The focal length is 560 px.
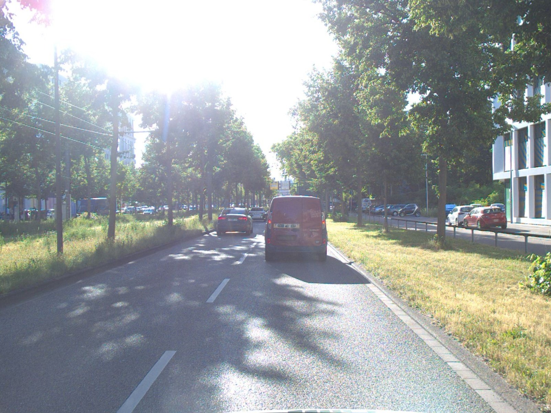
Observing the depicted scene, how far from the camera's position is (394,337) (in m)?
6.48

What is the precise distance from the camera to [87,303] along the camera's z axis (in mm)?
8777

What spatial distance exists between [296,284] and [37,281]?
15.5 feet

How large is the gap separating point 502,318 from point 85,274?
8.60 metres

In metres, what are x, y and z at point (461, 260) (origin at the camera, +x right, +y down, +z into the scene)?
(4.74, 1.30, 13.97)

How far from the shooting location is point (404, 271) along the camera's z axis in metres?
11.7

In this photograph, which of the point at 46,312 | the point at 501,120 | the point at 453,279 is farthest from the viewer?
the point at 501,120

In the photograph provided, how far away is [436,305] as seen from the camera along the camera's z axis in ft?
25.6

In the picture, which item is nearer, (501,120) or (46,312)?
(46,312)

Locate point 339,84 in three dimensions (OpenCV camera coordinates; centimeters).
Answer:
(427, -779, 3716)

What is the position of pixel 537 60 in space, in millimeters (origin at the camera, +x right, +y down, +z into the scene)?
(4914, -2612, 10189)

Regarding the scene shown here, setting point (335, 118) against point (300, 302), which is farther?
point (335, 118)

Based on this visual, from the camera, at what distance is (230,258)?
16167 millimetres

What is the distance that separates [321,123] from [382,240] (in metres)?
14.6

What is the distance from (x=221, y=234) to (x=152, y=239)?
30.0 ft

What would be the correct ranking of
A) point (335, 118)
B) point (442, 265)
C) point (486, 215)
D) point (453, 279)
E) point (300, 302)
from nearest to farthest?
point (300, 302) < point (453, 279) < point (442, 265) < point (486, 215) < point (335, 118)

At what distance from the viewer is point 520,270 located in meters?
11.4

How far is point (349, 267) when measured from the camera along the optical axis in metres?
13.8

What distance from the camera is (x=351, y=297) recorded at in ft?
30.7

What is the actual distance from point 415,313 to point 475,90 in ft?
38.1

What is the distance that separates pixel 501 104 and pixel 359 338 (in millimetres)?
14934

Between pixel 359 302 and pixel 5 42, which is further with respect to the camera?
pixel 5 42

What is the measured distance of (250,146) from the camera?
57.7 meters
